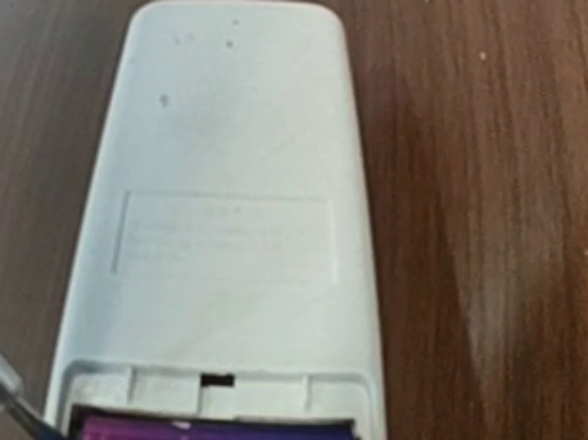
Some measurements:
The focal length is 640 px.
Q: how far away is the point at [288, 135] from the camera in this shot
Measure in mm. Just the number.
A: 125
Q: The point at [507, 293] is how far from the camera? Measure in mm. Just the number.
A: 127
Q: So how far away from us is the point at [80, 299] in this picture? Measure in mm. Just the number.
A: 102
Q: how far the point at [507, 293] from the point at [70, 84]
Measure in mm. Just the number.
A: 264
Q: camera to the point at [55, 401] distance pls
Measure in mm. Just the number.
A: 92
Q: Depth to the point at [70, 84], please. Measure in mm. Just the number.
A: 316
